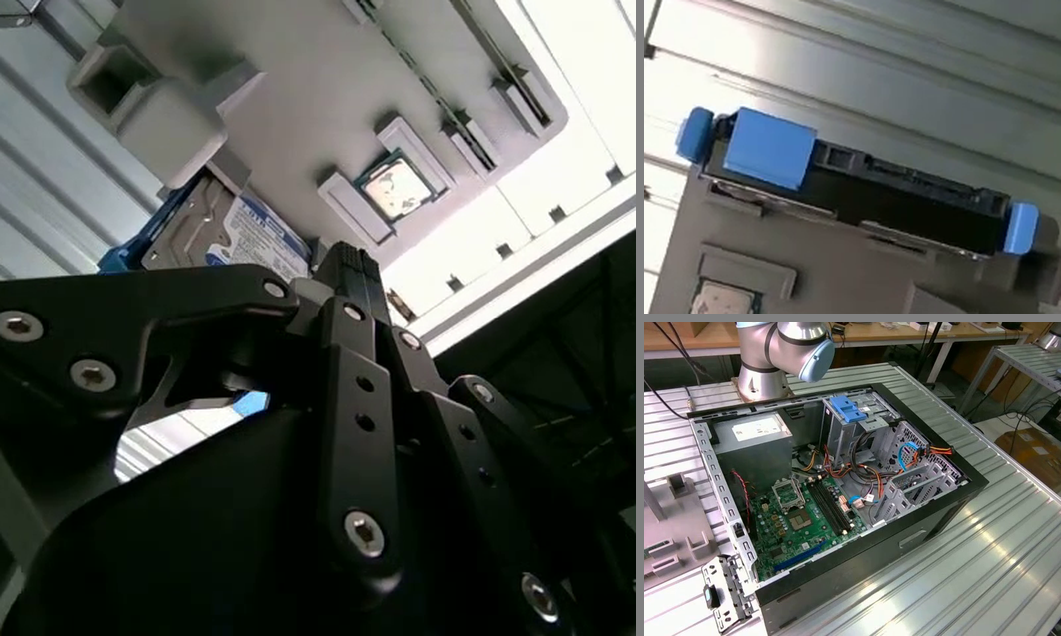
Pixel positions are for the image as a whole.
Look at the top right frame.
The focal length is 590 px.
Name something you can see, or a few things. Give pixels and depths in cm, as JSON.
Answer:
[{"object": "disk", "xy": [868, 183], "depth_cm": 19.5}]

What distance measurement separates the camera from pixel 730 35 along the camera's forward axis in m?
0.35

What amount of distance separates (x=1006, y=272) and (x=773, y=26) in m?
0.19

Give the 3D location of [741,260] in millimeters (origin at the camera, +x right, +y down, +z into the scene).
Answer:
(-61, 58, 321)

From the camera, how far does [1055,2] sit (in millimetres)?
375

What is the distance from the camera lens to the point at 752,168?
18.6 centimetres

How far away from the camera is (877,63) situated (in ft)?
1.18

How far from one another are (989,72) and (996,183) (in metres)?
0.07

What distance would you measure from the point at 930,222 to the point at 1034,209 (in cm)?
3.2

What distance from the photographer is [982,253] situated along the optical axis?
196mm

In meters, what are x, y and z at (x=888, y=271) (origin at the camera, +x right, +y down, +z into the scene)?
(0.020, 0.066, 0.341)

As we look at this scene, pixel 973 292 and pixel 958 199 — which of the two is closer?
pixel 958 199

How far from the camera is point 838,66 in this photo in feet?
1.17

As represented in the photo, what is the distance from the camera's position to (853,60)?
35.7 cm

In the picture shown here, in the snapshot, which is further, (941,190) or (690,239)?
(690,239)

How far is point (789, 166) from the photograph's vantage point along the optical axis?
188mm

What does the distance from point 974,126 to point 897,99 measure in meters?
0.05

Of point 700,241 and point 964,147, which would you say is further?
point 964,147
